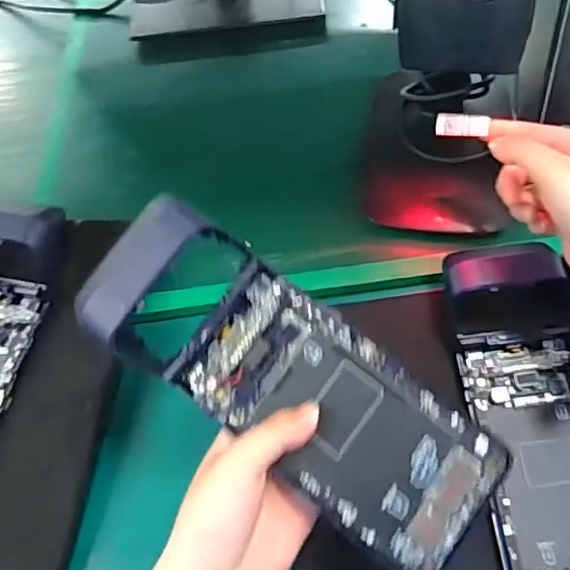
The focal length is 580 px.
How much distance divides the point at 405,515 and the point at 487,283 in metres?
0.17

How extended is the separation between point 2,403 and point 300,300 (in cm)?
23.6

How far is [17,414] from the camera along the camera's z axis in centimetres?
42.1

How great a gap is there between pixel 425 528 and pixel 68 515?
23.0 cm

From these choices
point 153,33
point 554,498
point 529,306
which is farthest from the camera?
point 153,33

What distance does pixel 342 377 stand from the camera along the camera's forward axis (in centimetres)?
30.2

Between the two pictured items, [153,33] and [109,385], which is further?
[153,33]

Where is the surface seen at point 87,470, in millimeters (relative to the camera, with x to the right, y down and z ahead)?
(-124, 116, 407)

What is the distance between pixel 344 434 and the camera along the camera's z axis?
0.30 m

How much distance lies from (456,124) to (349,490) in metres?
0.23

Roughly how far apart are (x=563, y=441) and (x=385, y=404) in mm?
147

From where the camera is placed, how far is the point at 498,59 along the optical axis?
28.1 cm

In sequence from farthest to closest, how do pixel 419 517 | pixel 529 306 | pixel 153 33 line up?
pixel 153 33 > pixel 529 306 > pixel 419 517

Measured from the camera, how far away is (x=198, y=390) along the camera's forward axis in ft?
1.04

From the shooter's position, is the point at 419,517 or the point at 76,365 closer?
the point at 419,517

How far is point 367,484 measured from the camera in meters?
0.29

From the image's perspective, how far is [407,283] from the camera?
429 mm

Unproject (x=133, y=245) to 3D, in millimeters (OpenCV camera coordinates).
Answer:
(-75, -22, 306)

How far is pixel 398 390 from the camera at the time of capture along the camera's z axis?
11.61 inches

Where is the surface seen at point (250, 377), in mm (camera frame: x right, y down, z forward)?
(-15, 45, 308)

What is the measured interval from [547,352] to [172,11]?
52.7cm

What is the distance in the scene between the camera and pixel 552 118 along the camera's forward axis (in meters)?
0.37
